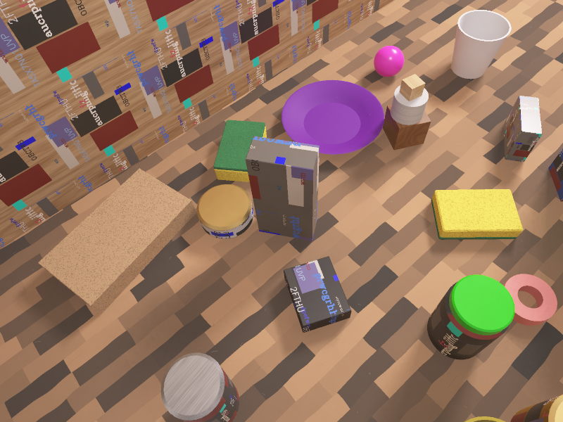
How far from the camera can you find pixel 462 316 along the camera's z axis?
18.71 inches

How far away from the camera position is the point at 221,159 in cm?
71.5

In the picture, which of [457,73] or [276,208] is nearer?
[276,208]

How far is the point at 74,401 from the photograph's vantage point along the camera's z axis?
0.558 meters

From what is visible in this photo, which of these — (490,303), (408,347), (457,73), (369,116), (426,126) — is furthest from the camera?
(457,73)

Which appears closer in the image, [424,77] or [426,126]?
[426,126]

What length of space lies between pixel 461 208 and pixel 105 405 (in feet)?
1.843

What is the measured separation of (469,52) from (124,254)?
68.1 centimetres

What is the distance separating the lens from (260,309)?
61.1 cm

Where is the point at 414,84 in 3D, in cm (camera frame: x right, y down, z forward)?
(20.4, -19.3, 66.4)

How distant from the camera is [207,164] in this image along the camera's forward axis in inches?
29.74

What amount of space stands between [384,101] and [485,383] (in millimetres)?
504

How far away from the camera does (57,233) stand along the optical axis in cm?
69.6

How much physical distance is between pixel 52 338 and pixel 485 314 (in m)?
0.559

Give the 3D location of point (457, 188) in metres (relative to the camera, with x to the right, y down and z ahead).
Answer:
(0.283, -0.036, 0.702)

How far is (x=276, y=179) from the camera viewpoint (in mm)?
549

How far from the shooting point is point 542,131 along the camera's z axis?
0.756 metres
